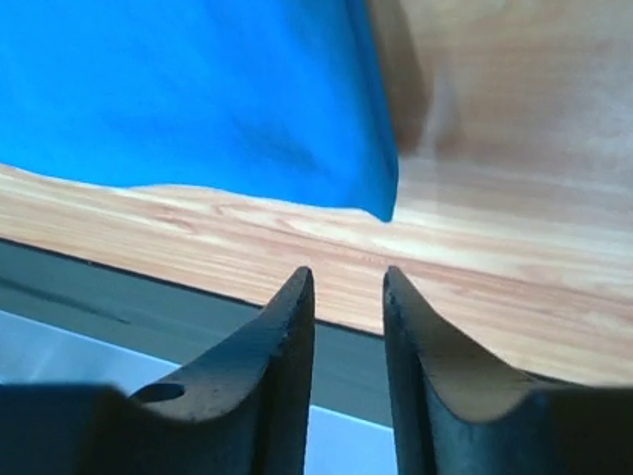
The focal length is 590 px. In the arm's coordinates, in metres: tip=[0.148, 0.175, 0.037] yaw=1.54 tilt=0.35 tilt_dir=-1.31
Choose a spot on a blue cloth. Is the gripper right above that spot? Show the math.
Blue cloth: at (111, 9)
Where the gripper would land: (379, 203)
Gap right in the image ~ -0.055 m
Gap up in the image ~ 0.058 m
Image right, in the arm's axes = (cos(yaw), sin(yaw)) = (cos(1.54), sin(1.54)) = (0.031, 1.000)
Image up, in the arm's axes = (-sin(yaw), cos(yaw)) = (-1.000, 0.031)
Move = gap right * image right + gap up * image up = -0.055 * (0.031, 1.000) + 0.058 * (-1.000, 0.031) = (-0.060, -0.053) m
Target = tip + move = (0.148, 0.175) + (-0.060, -0.053) = (0.088, 0.122) m
Length of the move = sqrt((-0.060)**2 + (-0.053)**2) = 0.080 m
Lined up (within 0.02 m)? 0.080 >= 0.02, so no
